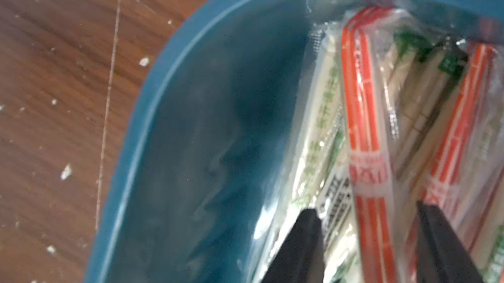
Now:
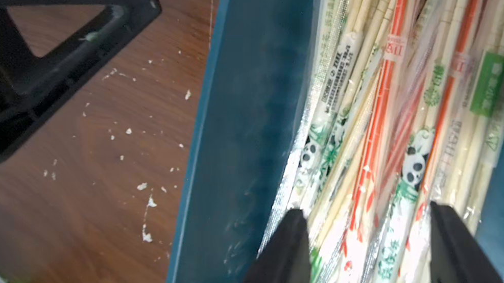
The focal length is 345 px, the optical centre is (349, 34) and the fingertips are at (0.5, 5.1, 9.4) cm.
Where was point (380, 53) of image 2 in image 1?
[406, 188]
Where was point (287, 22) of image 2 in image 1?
[252, 106]
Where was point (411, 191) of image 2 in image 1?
out of view
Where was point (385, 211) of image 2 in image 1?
out of view
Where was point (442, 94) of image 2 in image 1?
[502, 273]
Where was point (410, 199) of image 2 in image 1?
out of view
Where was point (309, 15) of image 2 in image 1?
[289, 95]
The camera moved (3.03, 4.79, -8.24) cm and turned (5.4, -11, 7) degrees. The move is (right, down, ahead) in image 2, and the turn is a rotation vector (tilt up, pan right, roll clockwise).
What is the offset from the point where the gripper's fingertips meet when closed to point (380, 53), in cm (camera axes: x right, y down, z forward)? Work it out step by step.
In image 1: (406, 188)
Lens distortion: small
Without the rotation = (406, 188) rotated by (-5.4, 11, -7) degrees = (505, 226)
Shift in y = 226 − 53 = 173 px
Pixels from centre = 226 − 34 = 192 px
Depth = (focal length × move down − pixels from centre × move ahead) / shift = (345 × 4.79 − 192 × (-8.24)) / 173 = (1652.55 − (-1582.08)) / 173 = 3234.63 / 173 = 18.7 cm
Right of the camera = (x − centre x) × depth / focal length = (380 − 349) × 18.7 / 345 = 1.7 cm
Down from the camera = (y − centre y) × depth / focal length = (53 − 34) × 18.7 / 345 = 1.0 cm
From the fingertips = (right, down, depth) − fingertips = (1.7, 1.0, 18.7) − (0.5, 5.1, 9.4) = (1.2, -4.1, 9.3) cm
Would closing now pinch that exact spot? no
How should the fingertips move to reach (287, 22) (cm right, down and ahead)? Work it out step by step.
In image 1: (252, 106)
Lens distortion: small
Without the rotation = (252, 106) rotated by (-5.4, 11, -7) degrees = (330, 145)
Shift in y = 145 − 22 = 123 px
Pixels from centre = 145 − 34 = 111 px
Depth = (focal length × move down − pixels from centre × move ahead) / shift = (345 × 4.79 − 111 × (-8.24)) / 123 = (1652.55 − (-914.64)) / 123 = 2567.19 / 123 = 20.9 cm
Right of the camera = (x − centre x) × depth / focal length = (287 − 349) × 20.9 / 345 = -3.8 cm
Down from the camera = (y − centre y) × depth / focal length = (22 − 34) × 20.9 / 345 = -0.7 cm
From the fingertips = (right, down, depth) − fingertips = (-3.8, -0.7, 20.9) − (0.5, 5.1, 9.4) = (-4.3, -5.8, 11.5) cm
Would closing now pinch that exact spot? no
